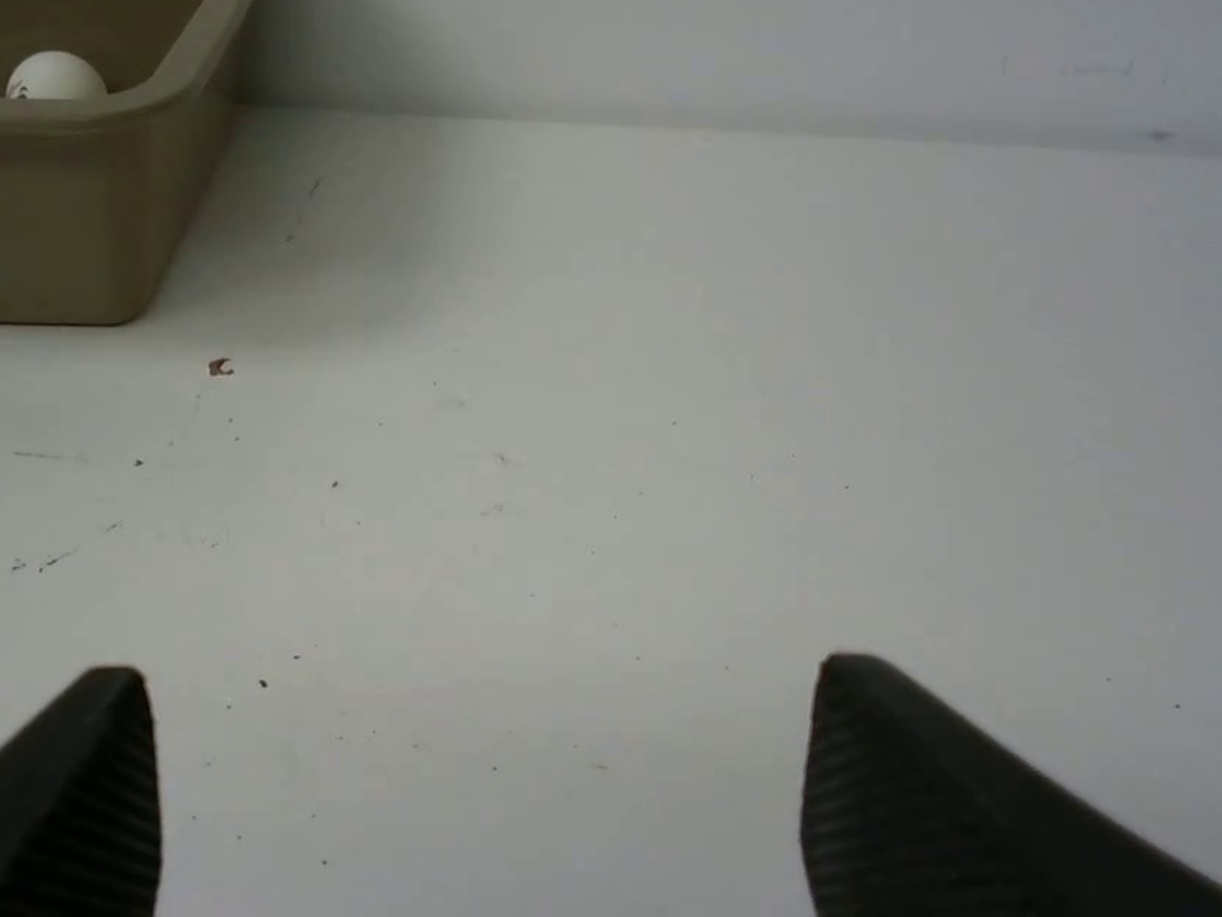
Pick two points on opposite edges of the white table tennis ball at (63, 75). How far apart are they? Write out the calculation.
Real size ~ 3.5 cm
Endpoints: (10, 75), (100, 75)
Apparent size = 100 - 10 = 90 px
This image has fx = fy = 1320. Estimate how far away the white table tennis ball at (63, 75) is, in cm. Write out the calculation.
Depth = focal length * real size / apparent size = 1320 * 3.5 / 90 = 51.3 cm
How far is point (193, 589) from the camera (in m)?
0.34
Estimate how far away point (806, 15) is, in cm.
54.1
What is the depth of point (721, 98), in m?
0.57
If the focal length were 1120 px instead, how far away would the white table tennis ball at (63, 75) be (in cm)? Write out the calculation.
Depth = focal length * real size / apparent size = 1120 * 3.5 / 90 = 43.6 cm
